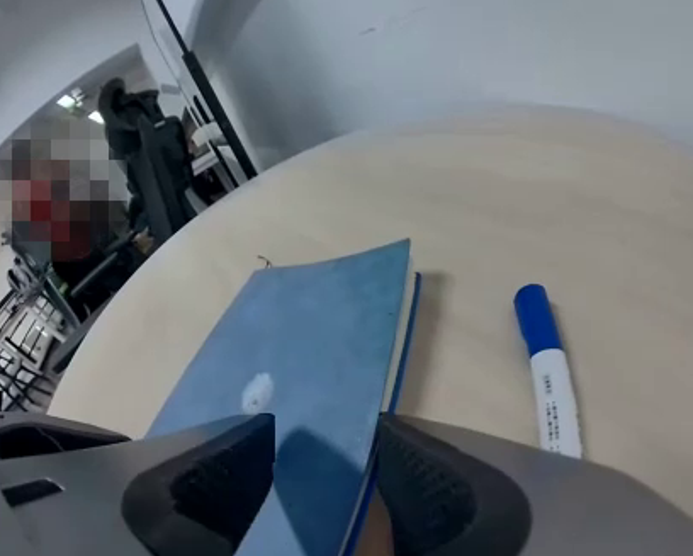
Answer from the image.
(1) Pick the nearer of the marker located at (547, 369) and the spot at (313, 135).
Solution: the marker located at (547, 369)
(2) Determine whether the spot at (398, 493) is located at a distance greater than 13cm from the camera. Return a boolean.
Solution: false
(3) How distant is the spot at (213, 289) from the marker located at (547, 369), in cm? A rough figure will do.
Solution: 28cm
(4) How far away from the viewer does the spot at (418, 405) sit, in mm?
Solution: 114mm
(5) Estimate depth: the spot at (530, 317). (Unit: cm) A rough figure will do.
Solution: 12cm
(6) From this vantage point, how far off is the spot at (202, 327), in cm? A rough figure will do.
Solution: 21cm
